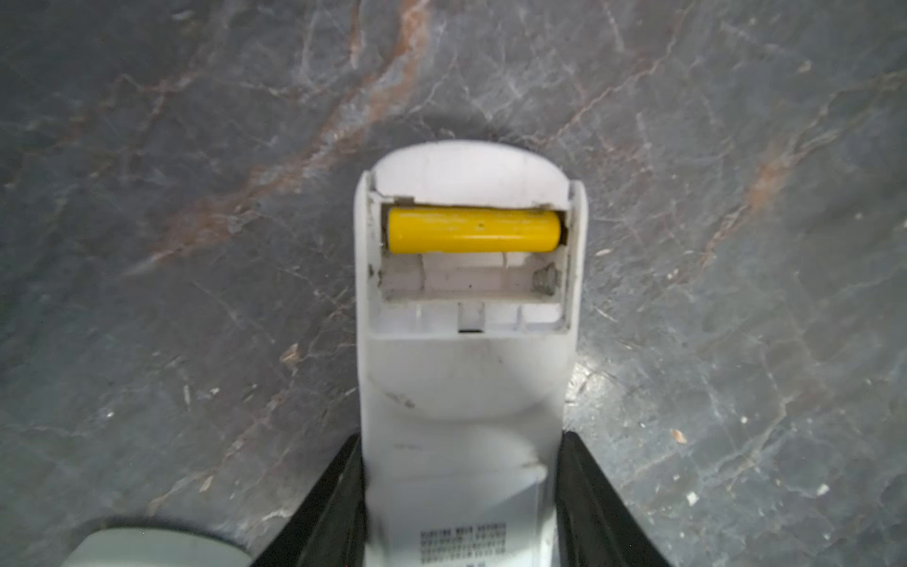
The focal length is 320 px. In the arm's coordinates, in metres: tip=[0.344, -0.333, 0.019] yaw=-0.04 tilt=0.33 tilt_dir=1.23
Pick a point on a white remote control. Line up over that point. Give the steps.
White remote control: at (463, 383)
Where the gripper would land: (456, 457)
Error right in the image ≈ 0.000 m
Error up in the image ≈ 0.028 m
Image right, in the arm's axes = (cos(yaw), sin(yaw)) = (cos(-0.04), sin(-0.04)) = (0.999, -0.040)
Image up, in the arm's axes = (-sin(yaw), cos(yaw)) = (0.040, 0.999)
Move = error right × image right + error up × image up = 0.000 × (0.999, -0.040) + 0.028 × (0.040, 0.999) = (0.001, 0.028) m
Target = tip + move = (0.344, -0.333) + (0.001, 0.028) = (0.345, -0.305) m
Length of the move = √(0.001² + 0.028²) = 0.028 m
Lined up to begin with (within 0.02 m)? 0.028 ≥ 0.02, so no
